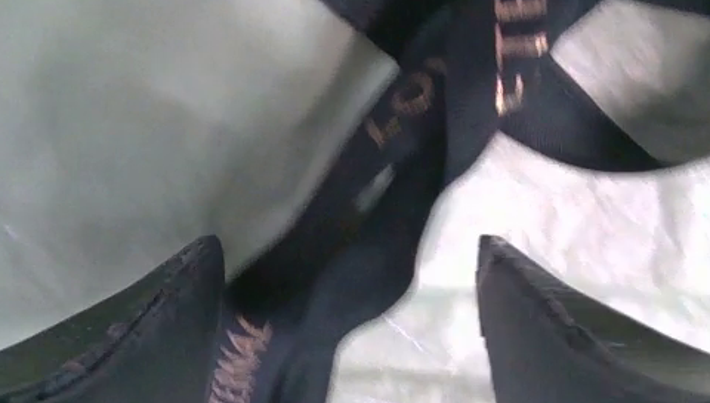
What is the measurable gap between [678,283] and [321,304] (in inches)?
4.01

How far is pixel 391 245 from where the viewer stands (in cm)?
15.0

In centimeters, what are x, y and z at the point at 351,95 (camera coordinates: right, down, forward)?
(-0.1, -2.6, 15.3)

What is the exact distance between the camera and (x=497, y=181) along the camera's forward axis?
167 mm

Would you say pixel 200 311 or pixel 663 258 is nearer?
pixel 200 311

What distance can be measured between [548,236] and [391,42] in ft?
0.227

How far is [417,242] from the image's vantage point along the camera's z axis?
0.152m

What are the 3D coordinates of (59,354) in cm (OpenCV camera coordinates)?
(-3.7, 1.9, 8.1)

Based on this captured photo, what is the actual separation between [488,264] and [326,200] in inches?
1.60

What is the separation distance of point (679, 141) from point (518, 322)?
8.3 cm

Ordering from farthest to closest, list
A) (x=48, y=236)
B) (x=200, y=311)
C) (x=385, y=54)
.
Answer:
(x=48, y=236), (x=385, y=54), (x=200, y=311)

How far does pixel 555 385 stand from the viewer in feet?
0.306

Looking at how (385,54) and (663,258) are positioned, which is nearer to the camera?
(385,54)

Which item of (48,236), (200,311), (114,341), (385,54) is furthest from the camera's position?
(48,236)

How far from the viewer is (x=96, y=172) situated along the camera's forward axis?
6.54 inches

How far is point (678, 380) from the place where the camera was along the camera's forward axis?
0.229 feet

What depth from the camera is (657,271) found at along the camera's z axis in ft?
0.584

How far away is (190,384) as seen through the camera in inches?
4.68

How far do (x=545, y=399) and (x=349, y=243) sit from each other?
6.4 centimetres

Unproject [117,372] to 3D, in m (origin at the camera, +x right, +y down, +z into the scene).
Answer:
(-0.031, 0.022, 0.084)

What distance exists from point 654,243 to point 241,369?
0.384ft

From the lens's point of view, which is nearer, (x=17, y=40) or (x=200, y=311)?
(x=200, y=311)

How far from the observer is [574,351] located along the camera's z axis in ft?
0.276
